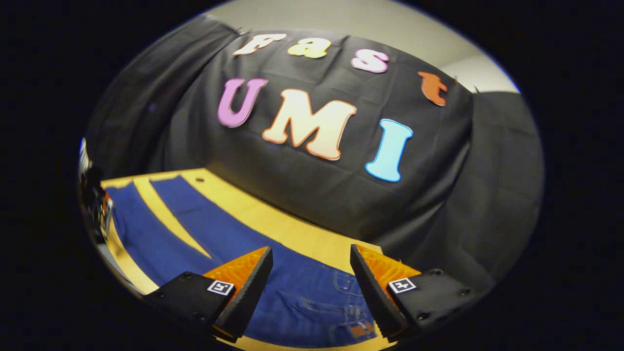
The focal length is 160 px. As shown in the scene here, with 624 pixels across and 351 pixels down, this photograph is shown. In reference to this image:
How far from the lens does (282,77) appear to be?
579 mm

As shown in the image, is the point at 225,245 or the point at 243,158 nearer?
the point at 225,245

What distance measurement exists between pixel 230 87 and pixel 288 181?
64.3 cm

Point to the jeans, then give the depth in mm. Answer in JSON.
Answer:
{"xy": [312, 297], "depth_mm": 258}

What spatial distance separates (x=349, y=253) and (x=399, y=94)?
82.8 cm

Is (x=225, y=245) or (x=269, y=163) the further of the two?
(x=269, y=163)

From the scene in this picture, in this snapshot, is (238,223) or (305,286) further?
(238,223)

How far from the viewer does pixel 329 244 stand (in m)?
0.536

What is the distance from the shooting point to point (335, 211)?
2.067ft

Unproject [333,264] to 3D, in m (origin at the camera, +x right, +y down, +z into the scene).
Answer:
(0.065, 0.308, 0.424)

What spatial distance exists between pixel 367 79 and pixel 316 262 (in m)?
0.877

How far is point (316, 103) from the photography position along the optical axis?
1.927 feet

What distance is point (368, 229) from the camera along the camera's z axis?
0.625 m

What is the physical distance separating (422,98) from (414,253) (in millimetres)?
900

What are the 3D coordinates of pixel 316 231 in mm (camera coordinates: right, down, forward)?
(14, 242, 609)

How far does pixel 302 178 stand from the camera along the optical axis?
0.625m

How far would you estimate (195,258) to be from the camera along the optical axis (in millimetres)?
234

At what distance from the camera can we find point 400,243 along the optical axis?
0.609 meters

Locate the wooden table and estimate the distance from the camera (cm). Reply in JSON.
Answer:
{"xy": [273, 219], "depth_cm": 59.3}
